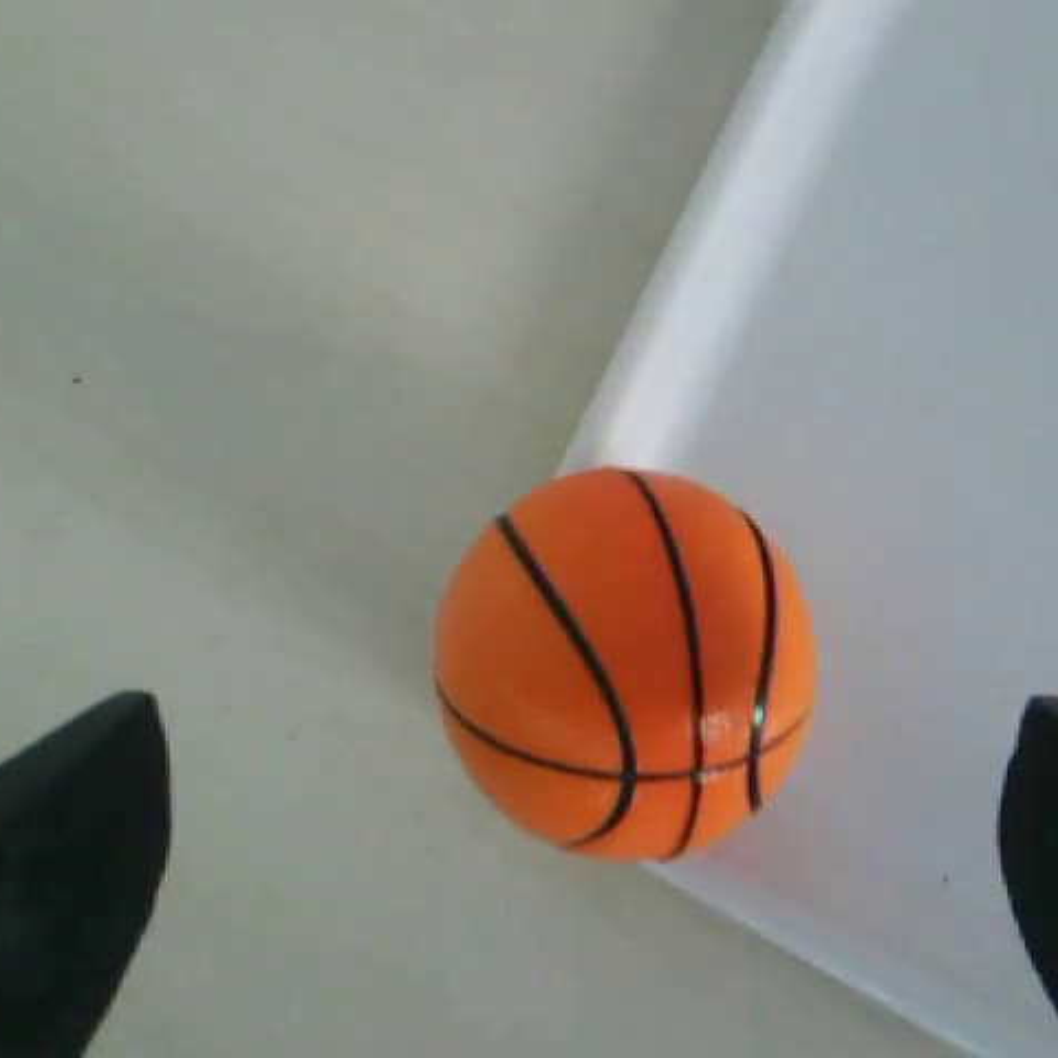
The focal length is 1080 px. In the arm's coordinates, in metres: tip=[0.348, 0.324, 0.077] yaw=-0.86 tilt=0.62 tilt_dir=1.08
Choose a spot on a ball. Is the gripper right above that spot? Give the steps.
Ball: at (624, 664)
Spot straight below the gripper: (634, 766)
Offset right in the image: about -0.001 m
Offset up in the image: about 0.013 m
Image right, in the arm's axes = (cos(yaw), sin(yaw)) = (cos(-0.86), sin(-0.86)) = (0.652, -0.758)
Image up, in the arm's axes = (-sin(yaw), cos(yaw)) = (0.758, 0.652)
Move = offset right * image right + offset up * image up = -0.001 * (0.652, -0.758) + 0.013 * (0.758, 0.652) = (0.009, 0.009) m
New position = tip + move = (0.348, 0.324) + (0.009, 0.009) = (0.357, 0.333) m
Distance to move = sqrt(0.009^2 + 0.009^2) = 0.013 m
Lined up (within 0.02 m)? 0.013 < 0.02, so yes
